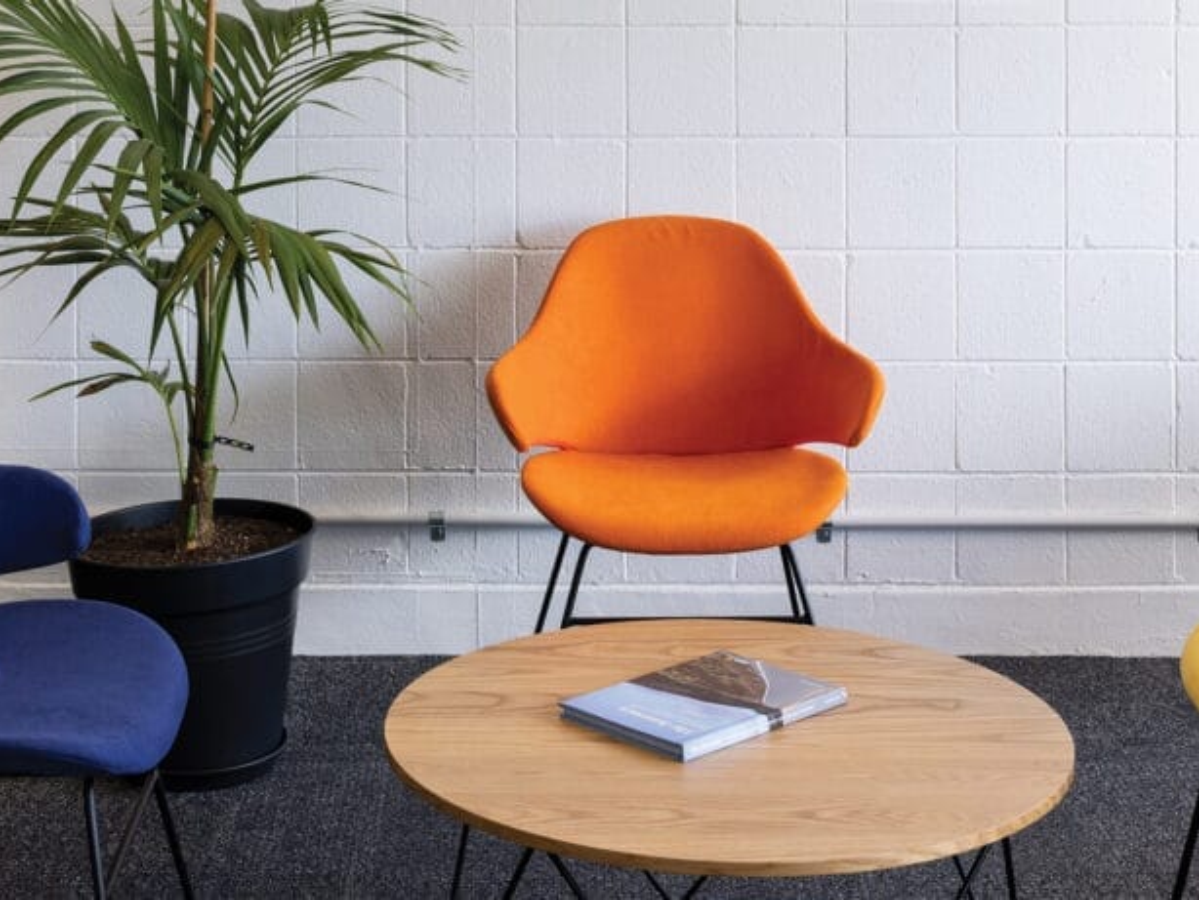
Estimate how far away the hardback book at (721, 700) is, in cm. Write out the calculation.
Endpoints: (561, 714), (847, 693)
Actual span ≈ 32.5 cm
Apparent span = √((847 - 561)² + (714 - 693)²) = 287 px
Focal length ≈ 1760 px
Depth = focal length × actual span / apparent span = 1760 × 32.5 / 287 = 199.3 cm
